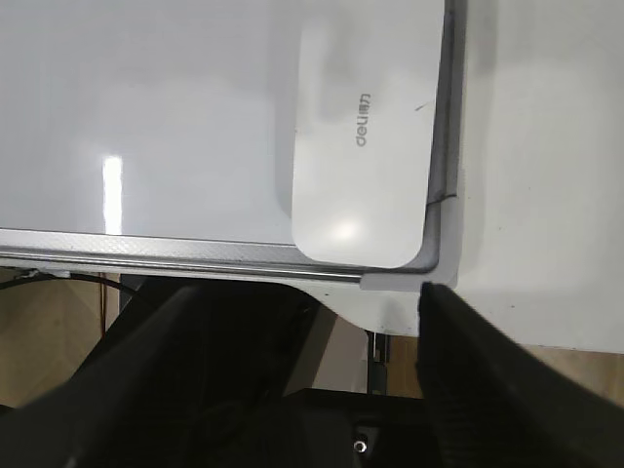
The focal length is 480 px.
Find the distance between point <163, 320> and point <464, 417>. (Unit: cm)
~6.2 cm.
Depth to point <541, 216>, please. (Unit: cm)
~24.7 cm.
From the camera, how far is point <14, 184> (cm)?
~27.8 cm.
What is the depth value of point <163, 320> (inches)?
~3.8 in.
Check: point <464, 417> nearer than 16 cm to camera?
Yes.
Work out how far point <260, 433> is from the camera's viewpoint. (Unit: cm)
~28.5 cm.
